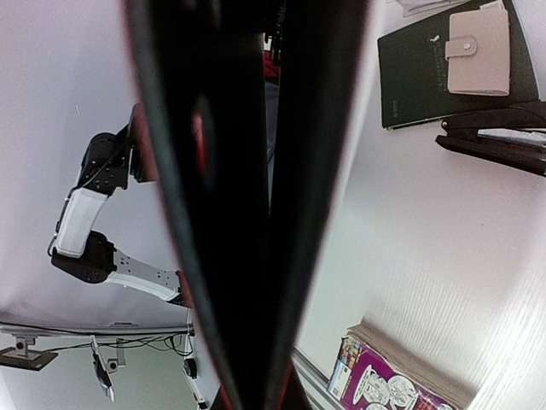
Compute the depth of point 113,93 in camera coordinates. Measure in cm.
Looks like 69.8 cm.
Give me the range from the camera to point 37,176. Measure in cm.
It's roughly 63.9 cm from the lens.
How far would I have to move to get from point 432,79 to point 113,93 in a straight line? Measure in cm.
It's about 76.1 cm.
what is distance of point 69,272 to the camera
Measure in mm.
Maybe 467 mm.
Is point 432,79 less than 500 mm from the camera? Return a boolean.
true
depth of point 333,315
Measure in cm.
43.9 cm or so.
